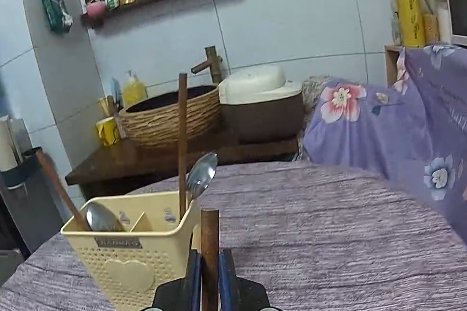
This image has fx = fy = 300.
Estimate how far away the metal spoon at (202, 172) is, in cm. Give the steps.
True span ≈ 5.2 cm
Edge pixels: (188, 197), (215, 151)
Span in pixels = √((215 - 188)² + (197 - 151)²) = 53 px
Depth = focal length · true span / span in pixels = 300 · 5.2 / 53 = 29.4 cm
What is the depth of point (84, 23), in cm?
110.4
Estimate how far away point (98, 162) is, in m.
1.016
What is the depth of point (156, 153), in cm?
92.5
